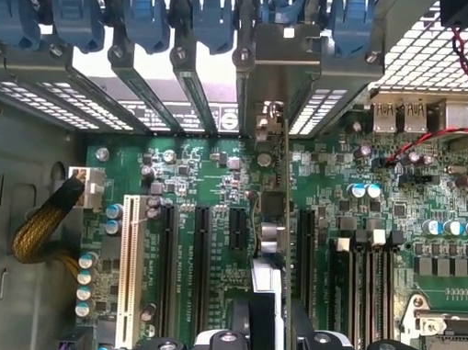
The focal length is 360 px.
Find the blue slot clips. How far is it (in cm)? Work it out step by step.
Pixel: (211, 13)
Edges: (193, 16), (234, 16)
Size in the image = 234 - 193 = 41 px
Real size: about 1.2 cm
Depth = focal length * real size / size in the image = 360 * 1.2 / 41 = 10.5 cm
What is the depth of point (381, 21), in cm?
11.7
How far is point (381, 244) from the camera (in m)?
0.202
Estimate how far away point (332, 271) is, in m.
0.215
